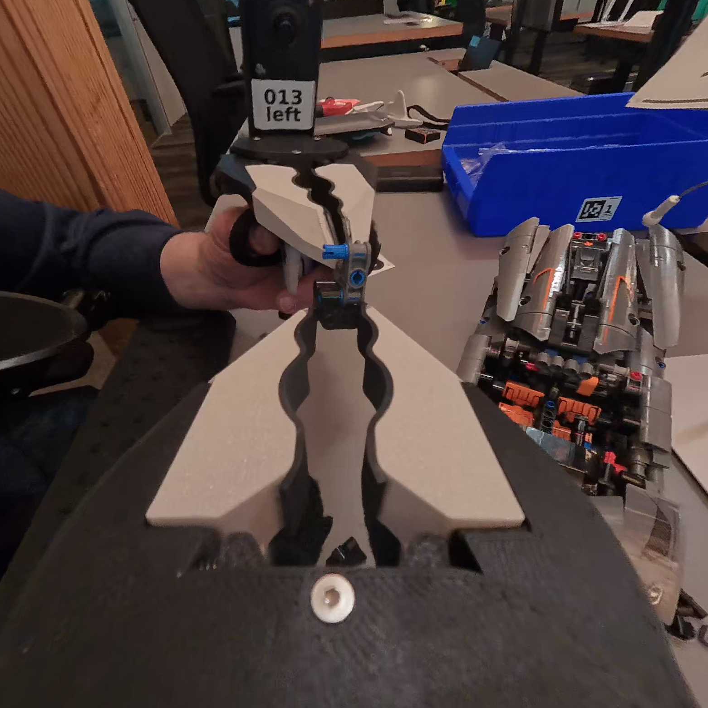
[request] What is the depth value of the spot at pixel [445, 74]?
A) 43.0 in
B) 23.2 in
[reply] A) 43.0 in
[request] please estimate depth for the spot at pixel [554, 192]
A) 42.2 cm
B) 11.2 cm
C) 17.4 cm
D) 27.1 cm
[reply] A) 42.2 cm
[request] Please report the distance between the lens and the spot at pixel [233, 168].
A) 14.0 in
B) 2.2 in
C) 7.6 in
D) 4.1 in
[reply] C) 7.6 in
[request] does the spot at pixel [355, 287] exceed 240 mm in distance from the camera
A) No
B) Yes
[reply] A) No
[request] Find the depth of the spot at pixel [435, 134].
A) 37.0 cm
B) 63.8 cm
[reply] B) 63.8 cm
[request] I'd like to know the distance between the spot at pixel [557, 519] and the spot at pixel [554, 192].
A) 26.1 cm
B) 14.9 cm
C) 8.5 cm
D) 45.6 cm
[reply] D) 45.6 cm
